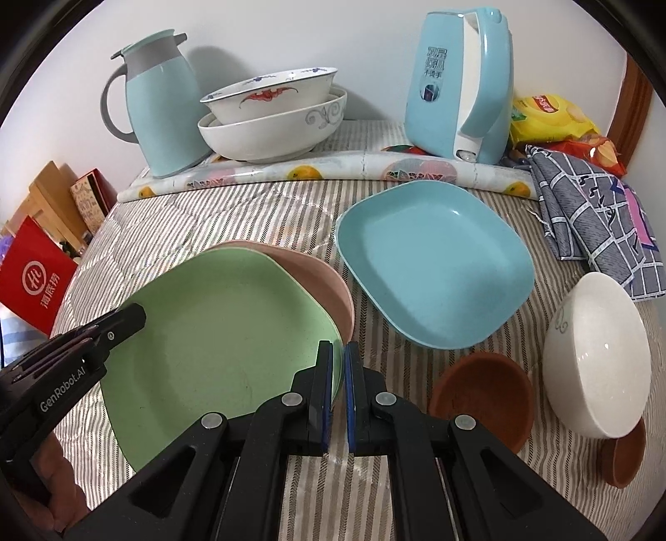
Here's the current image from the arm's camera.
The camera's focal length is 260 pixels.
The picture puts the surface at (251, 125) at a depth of 21 cm.
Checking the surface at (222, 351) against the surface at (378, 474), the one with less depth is the surface at (378, 474).
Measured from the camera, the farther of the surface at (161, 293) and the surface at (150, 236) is the surface at (150, 236).
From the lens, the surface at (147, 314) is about 14 cm away.
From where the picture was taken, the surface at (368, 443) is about 6 cm away.
